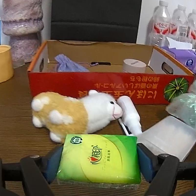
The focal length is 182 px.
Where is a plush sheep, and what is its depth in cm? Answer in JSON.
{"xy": [75, 114], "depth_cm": 23.3}
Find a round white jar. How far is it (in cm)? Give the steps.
Pixel: (134, 65)
Edge pixels: (122, 65), (146, 67)
Apparent span = sqrt((146 - 122)**2 + (67 - 65)**2) = 24 px
Actual span ~ 5.5 cm
Distance = focal length * actual span / apparent span = 182 * 5.5 / 24 = 41.7 cm
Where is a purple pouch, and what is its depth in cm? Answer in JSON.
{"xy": [67, 63], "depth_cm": 45.1}
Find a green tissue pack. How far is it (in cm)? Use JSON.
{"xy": [99, 159], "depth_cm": 13.3}
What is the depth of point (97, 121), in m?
0.260
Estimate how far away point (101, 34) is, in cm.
49.7
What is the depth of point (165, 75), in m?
0.328
